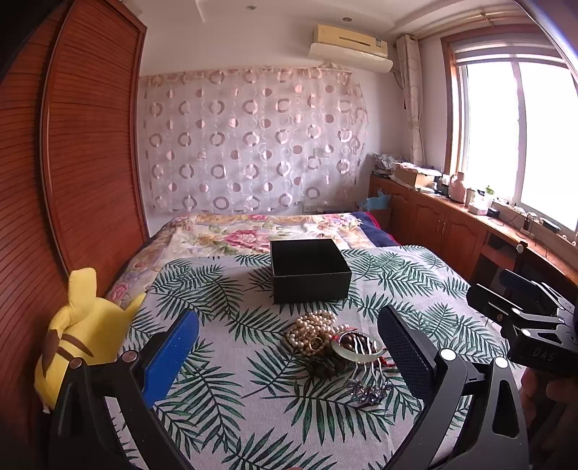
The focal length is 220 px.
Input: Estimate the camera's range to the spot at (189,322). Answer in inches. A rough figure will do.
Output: 4 inches.
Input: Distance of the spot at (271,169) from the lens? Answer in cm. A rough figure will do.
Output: 207 centimetres.
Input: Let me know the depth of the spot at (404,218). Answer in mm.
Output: 1764 millimetres.
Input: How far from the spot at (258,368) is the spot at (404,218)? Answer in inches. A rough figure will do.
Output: 75 inches.
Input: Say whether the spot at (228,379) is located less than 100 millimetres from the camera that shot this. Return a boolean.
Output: False
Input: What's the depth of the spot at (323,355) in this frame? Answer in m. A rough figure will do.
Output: 0.26 metres.
